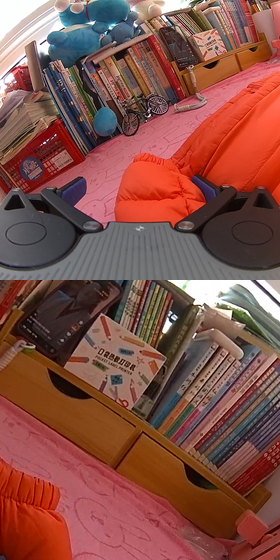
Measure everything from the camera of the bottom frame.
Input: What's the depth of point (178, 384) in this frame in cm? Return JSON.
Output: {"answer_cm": 50.9}
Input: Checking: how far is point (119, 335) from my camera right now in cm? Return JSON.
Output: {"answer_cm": 45.6}
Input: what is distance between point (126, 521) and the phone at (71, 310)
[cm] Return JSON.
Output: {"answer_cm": 31.7}
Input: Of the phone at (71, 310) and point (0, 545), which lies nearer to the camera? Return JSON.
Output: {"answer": "point (0, 545)"}
